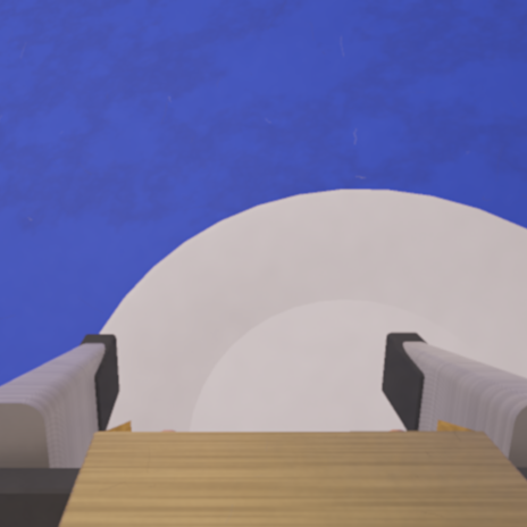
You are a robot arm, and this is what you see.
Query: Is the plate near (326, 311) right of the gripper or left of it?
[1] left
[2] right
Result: [2]
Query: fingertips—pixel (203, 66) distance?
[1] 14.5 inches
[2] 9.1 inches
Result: [2]
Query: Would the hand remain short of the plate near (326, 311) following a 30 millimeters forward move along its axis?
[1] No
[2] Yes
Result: [2]
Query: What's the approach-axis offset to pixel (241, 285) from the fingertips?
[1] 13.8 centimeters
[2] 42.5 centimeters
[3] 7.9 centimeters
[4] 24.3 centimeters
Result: [3]
